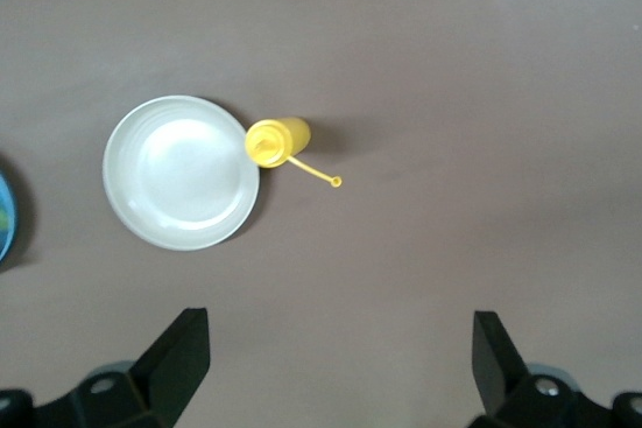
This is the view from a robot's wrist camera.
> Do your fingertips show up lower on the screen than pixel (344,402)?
no
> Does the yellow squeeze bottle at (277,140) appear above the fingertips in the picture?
yes
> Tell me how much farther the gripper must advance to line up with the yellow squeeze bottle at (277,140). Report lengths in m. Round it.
0.29 metres
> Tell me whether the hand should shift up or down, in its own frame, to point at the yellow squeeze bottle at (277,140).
up
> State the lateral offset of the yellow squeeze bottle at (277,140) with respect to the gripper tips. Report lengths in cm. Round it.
left by 8 centimetres
